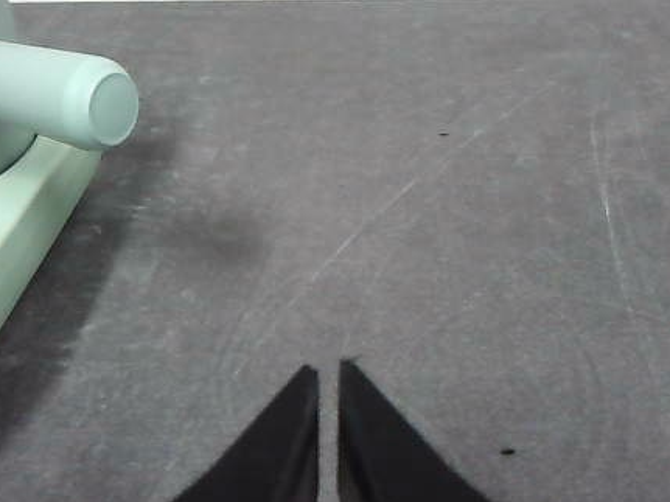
[INFO] distance camera to pixel (330,347): 297 mm
[INFO] Distance (pixel (454,275), pixel (148,297)): 144 mm
[INFO] depth reading for pixel (529,421): 266 mm
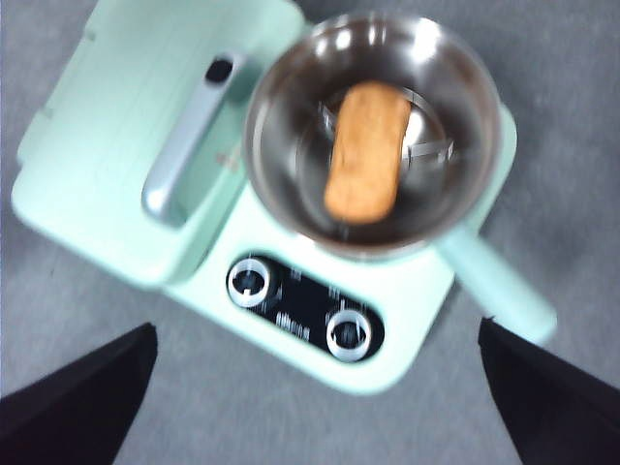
[INFO] distance camera to pixel (521,399): 100 mm
[INFO] Distance (pixel (117,377), pixel (515,157)): 375 mm
[INFO] depth reading for pixel (326,222): 282 mm
